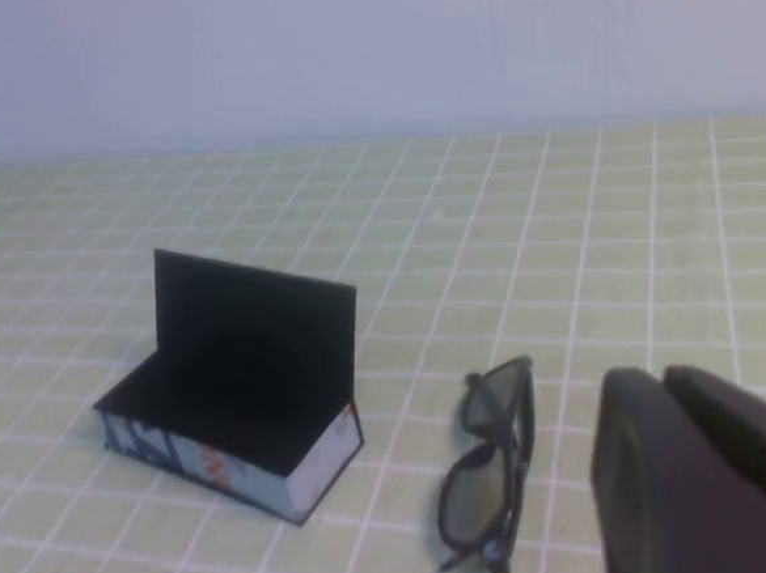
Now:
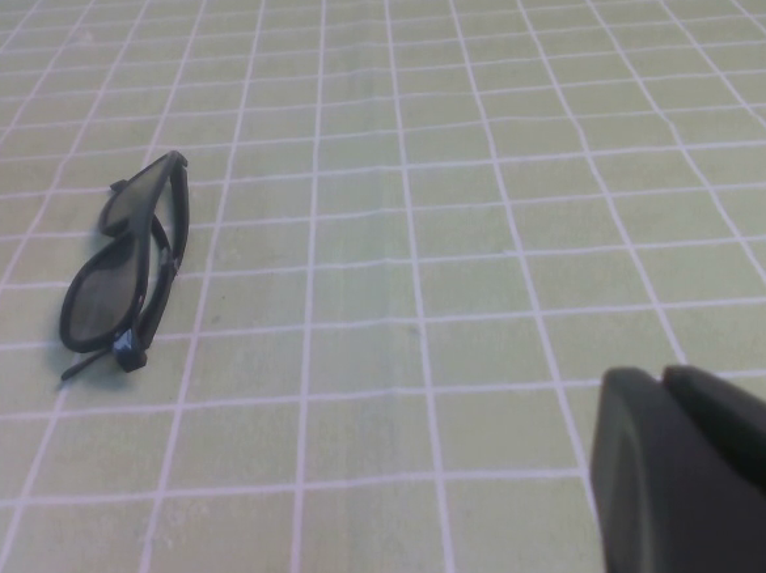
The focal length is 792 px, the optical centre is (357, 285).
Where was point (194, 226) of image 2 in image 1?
[539, 428]
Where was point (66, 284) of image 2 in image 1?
[435, 472]
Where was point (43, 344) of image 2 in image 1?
[421, 529]
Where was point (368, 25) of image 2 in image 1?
[699, 214]
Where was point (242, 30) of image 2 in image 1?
[574, 212]
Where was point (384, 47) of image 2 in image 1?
[716, 242]
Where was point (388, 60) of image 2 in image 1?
[720, 258]
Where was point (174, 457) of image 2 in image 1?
out of view
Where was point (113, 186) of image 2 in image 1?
[468, 377]
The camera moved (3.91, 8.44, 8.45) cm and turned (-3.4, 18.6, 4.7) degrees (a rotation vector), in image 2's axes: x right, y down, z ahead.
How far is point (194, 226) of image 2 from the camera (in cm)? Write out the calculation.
In image 1: (539, 428)
Lens distortion: small
With the camera's turn undone = (539, 428) rotated by (3.4, -18.6, -4.7) degrees = (287, 372)
Parallax in y = 372 − 226 = 146 px
Pixels from centre = 372 − 285 = 87 px
Depth = (focal length × move down − pixels from centre × move ahead) / parallax = (792 × 8.44 − 87 × 8.45) / 146 = (6684.48 − 735.15) / 146 = 5949.33 / 146 = 40.7 cm
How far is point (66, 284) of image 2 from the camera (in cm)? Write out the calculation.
In image 1: (435, 472)
Lens distortion: small
With the camera's turn undone = (435, 472) rotated by (3.4, -18.6, -4.7) degrees = (189, 429)
Parallax in y = 429 − 284 = 145 px
Pixels from centre = 429 − 285 = 144 px
Depth = (focal length × move down − pixels from centre × move ahead) / parallax = (792 × 8.44 − 144 × 8.45) / 145 = (6684.48 − 1216.8) / 145 = 5467.68 / 145 = 37.7 cm
